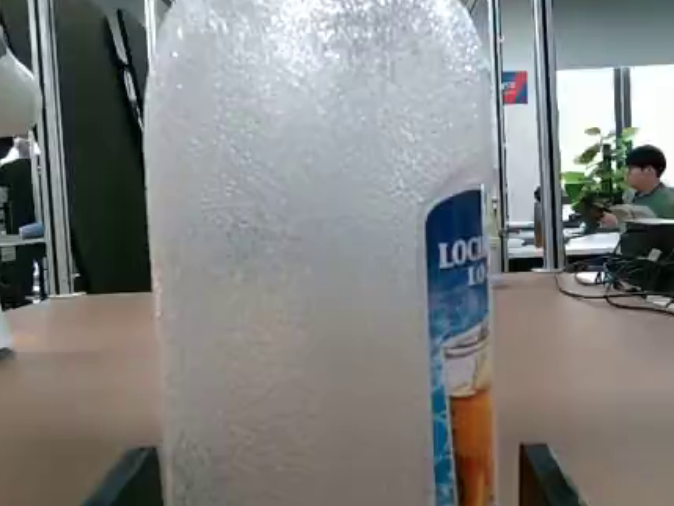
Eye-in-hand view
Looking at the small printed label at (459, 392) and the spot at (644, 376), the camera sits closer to the small printed label at (459, 392).
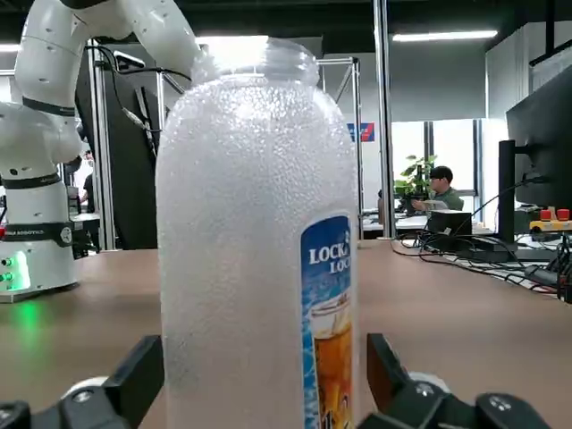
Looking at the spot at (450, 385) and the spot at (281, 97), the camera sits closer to the spot at (281, 97).
